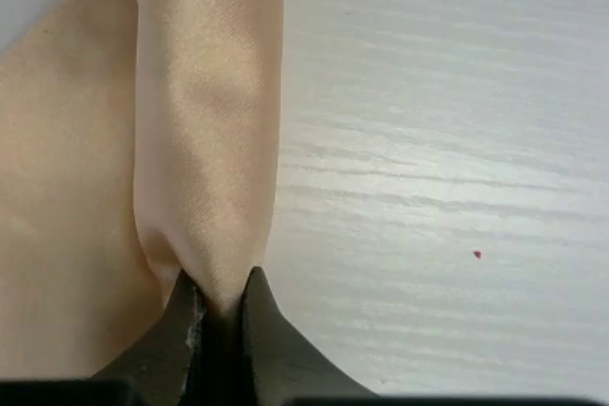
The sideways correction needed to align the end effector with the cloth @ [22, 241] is 0.058 m left.
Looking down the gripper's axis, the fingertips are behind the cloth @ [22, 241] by 0.016 m.
